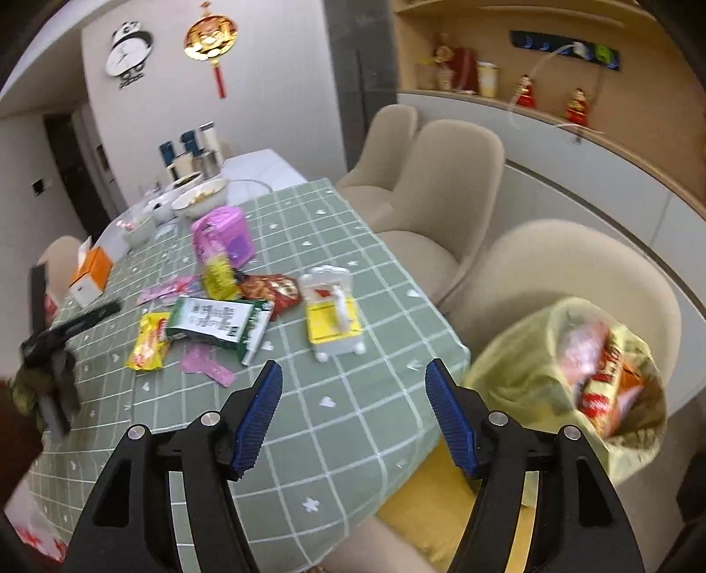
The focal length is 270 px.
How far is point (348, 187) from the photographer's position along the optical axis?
4.452 ft

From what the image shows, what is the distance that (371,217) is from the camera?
105.9cm

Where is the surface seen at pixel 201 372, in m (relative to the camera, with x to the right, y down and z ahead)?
(-0.191, 0.095, 0.297)

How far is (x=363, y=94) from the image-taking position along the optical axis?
4.420 feet

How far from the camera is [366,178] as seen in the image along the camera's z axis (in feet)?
4.38

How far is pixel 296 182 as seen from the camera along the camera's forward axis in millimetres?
686

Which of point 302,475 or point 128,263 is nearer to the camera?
point 302,475

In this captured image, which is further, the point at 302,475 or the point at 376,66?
the point at 376,66

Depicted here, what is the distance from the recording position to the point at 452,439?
0.254ft

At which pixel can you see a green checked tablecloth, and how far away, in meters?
(353, 397), 0.262 meters

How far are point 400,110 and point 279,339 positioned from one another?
1.17m

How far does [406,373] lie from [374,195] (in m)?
1.14

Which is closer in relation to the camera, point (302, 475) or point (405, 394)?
point (302, 475)

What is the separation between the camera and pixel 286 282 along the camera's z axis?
1.204ft

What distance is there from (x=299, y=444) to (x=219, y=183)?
706 millimetres

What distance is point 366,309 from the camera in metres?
0.34

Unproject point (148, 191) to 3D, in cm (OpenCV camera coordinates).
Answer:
(-86.6, -44.2, 85.1)

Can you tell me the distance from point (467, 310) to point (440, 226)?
641mm
